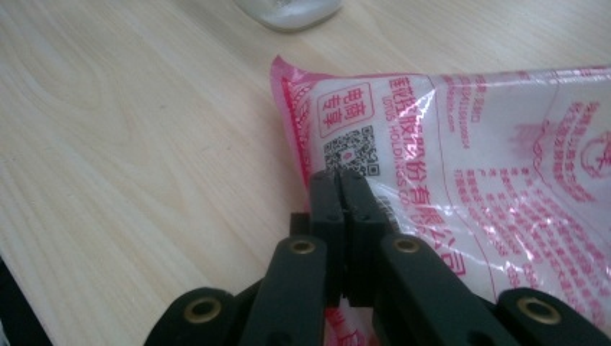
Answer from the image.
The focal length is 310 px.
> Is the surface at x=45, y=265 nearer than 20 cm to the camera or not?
yep
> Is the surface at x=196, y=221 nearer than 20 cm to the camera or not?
yep
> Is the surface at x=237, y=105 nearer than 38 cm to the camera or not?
yep
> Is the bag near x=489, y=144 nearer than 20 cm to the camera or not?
yep
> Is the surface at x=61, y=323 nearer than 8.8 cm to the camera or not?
nope
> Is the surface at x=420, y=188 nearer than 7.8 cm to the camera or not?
nope
